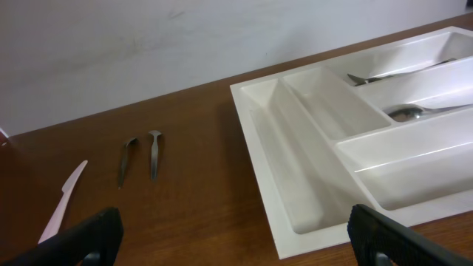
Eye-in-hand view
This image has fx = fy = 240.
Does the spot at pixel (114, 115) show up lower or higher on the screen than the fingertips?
Higher.
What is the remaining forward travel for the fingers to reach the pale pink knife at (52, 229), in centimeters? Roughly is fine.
17 cm.
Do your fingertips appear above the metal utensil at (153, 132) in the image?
No.
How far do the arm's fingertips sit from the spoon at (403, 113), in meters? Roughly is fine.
0.36 m.
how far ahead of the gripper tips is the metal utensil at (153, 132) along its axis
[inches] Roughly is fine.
14 in.
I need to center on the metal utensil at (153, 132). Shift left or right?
Left.
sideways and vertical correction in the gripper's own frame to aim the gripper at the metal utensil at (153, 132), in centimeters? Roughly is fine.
Left by 16 cm, down by 13 cm.
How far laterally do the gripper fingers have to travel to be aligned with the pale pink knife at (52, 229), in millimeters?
Left by 256 mm.
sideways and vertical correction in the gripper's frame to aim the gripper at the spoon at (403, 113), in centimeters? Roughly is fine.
Right by 24 cm, down by 5 cm.
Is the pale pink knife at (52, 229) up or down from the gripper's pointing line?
Down.
